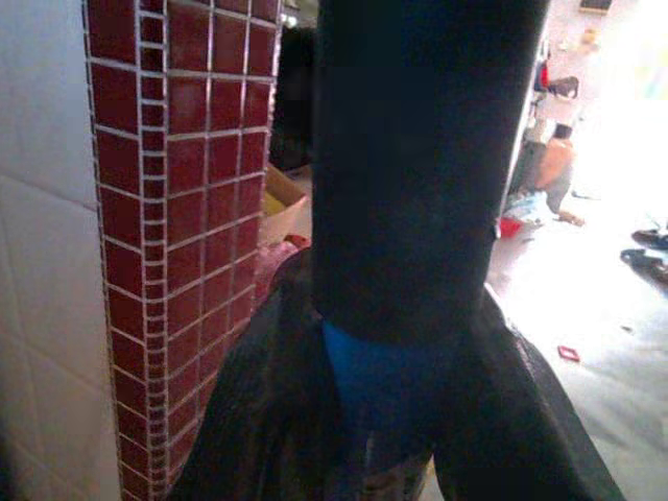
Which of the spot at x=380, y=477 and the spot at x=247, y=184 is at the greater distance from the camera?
the spot at x=247, y=184
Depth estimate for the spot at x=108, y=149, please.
about 0.327 m
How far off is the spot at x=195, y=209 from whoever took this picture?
about 0.377 m
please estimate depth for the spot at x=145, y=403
about 0.415 m
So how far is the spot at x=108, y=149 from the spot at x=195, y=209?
about 0.083 m
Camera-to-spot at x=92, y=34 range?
about 0.292 m
